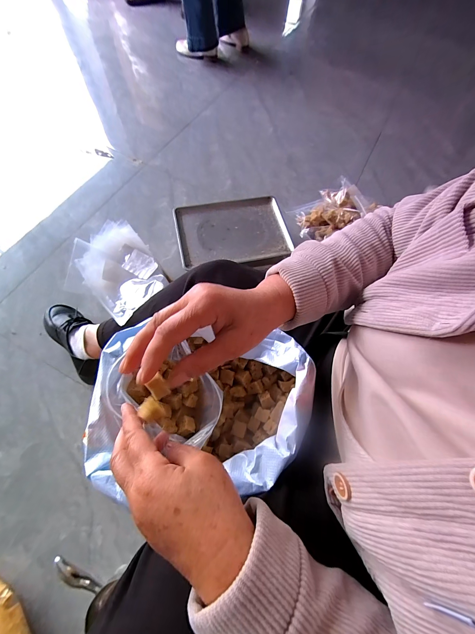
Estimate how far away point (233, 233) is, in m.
0.752
